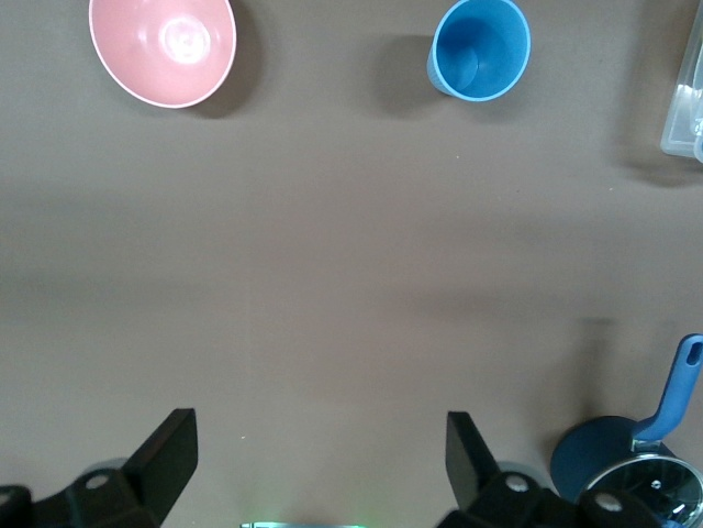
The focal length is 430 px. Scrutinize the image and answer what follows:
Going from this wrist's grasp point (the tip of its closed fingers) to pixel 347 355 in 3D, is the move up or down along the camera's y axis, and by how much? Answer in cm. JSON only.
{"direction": "down", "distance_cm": 6.0}

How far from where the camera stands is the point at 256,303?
54.0cm

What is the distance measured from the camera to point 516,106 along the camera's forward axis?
1.559ft

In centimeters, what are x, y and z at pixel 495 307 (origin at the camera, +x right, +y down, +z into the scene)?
(18.3, 5.4, 54.9)

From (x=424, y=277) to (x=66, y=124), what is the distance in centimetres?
45.0

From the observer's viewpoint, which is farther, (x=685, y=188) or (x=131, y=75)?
(x=685, y=188)

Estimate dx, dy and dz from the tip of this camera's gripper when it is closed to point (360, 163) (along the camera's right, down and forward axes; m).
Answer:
(0.018, -0.178, 0.326)

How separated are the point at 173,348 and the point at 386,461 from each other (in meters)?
0.34

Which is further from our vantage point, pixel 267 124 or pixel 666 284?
pixel 666 284

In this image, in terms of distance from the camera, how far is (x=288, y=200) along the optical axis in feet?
1.65

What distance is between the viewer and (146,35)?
43.2 cm

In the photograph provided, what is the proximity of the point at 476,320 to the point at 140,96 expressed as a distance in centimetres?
46.2

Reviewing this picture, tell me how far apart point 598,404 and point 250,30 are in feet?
2.15

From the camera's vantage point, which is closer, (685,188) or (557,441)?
(685,188)

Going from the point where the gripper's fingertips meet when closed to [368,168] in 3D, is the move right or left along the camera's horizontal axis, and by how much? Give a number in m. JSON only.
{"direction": "right", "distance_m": 0.027}

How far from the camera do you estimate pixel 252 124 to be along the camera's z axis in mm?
475

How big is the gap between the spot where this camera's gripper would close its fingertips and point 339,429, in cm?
47.1

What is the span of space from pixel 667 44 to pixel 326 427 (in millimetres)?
620

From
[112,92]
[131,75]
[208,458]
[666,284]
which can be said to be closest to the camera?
[131,75]

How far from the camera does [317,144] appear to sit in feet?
1.58

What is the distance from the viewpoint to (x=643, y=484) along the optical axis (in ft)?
1.77

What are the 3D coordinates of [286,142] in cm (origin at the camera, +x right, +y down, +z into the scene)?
(-7.7, -14.0, 48.1)

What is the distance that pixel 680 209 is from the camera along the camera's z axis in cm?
51.5

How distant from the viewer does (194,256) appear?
52.0cm

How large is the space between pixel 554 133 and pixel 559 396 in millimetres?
358

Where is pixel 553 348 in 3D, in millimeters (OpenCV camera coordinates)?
(268, 111, 569)

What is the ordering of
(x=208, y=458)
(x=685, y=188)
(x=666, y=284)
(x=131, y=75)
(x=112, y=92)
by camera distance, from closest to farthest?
1. (x=131, y=75)
2. (x=112, y=92)
3. (x=685, y=188)
4. (x=666, y=284)
5. (x=208, y=458)
